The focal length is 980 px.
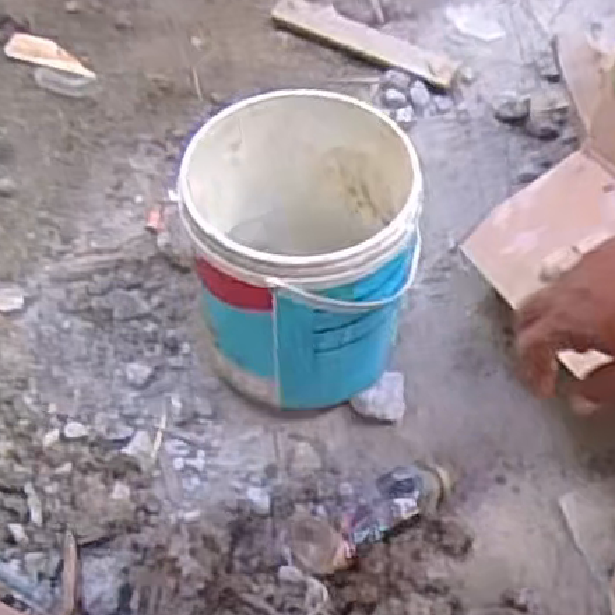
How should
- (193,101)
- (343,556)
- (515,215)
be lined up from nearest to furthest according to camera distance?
(343,556)
(515,215)
(193,101)

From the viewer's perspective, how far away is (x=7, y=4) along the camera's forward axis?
1079mm

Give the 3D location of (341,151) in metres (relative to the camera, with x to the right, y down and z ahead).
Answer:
(0.027, -0.124, 0.812)

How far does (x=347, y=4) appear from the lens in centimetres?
111.6

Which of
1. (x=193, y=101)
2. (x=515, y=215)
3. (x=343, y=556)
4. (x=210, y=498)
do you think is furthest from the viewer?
(x=193, y=101)

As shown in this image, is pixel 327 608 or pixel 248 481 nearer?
pixel 327 608

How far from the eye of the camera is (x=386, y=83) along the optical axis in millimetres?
1063

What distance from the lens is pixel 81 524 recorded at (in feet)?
2.476

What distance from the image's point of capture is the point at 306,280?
692 millimetres

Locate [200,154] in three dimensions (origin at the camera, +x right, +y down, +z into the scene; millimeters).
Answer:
(-87, -121, 803)

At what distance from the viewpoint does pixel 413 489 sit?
2.518ft

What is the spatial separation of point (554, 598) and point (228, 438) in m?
0.295

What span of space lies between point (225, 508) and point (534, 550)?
0.830ft

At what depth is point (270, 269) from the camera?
2.246 feet

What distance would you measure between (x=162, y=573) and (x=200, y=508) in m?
0.094

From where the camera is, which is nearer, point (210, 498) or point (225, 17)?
point (210, 498)

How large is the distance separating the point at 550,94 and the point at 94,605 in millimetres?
700

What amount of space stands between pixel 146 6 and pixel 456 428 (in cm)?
58.4

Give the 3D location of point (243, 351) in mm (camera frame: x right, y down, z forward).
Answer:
(-53, 37, 810)

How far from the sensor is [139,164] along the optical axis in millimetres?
985

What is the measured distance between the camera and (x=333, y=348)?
77.0cm

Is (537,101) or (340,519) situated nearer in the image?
(340,519)

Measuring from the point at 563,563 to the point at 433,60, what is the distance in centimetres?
55.7
